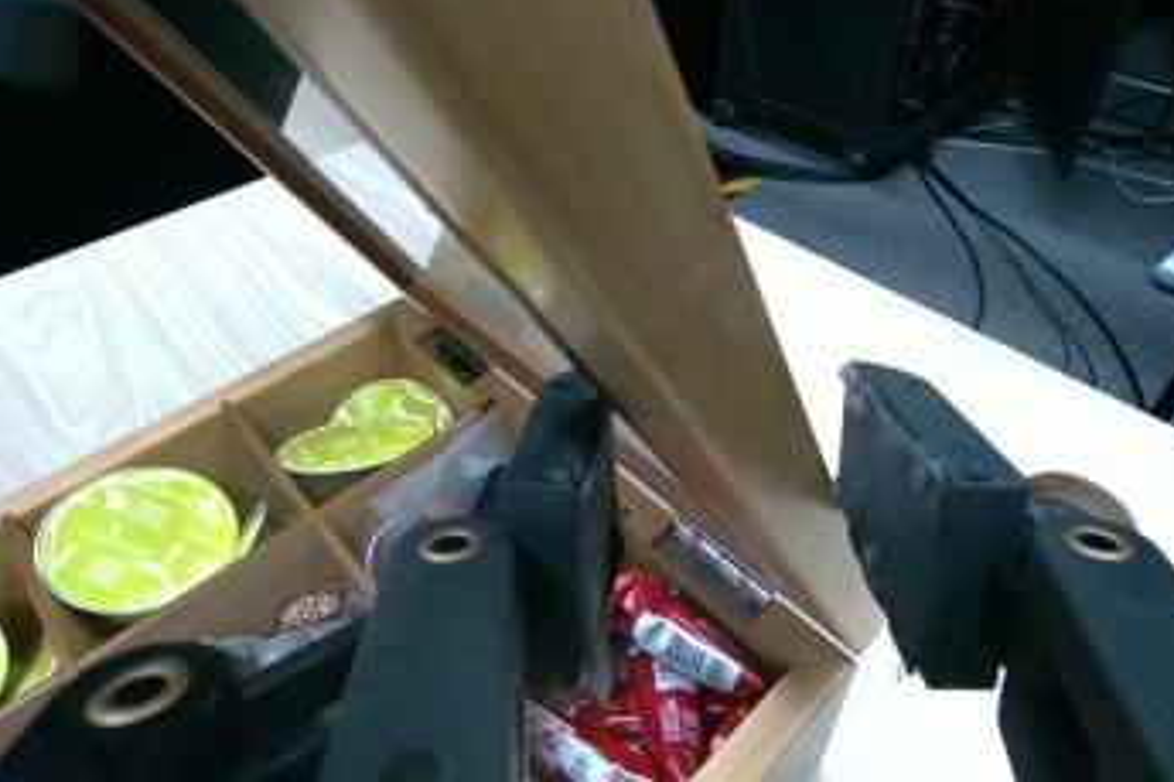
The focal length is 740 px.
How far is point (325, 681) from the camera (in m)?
0.06
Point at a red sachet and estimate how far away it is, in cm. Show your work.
Position in the image: (663, 619)
Edge pixels: (669, 663), (705, 613)
Size in pixels = sqrt((705 - 669)**2 + (663 - 613)**2) = 62 px
Physical size ~ 1.7 cm
Depth = focal length * physical size / size in pixels = 740 * 1.7 / 62 = 20.3 cm
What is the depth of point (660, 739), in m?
0.20
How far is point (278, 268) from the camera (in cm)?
45.8
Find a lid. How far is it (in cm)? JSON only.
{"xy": [493, 63], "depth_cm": 4.7}
